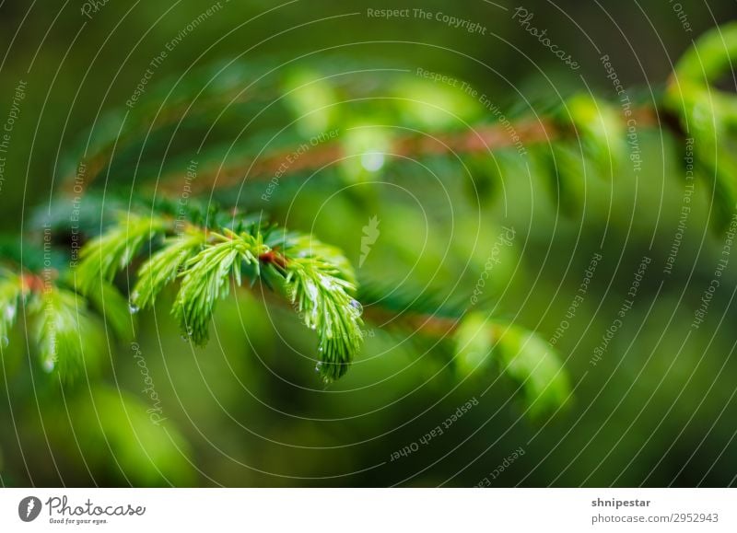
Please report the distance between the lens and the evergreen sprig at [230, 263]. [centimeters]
37.7 cm
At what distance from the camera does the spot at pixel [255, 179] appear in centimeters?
53.1 cm
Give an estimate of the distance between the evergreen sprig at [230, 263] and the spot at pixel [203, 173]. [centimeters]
17.9 cm
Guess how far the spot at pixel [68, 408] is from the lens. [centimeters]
56.2 cm
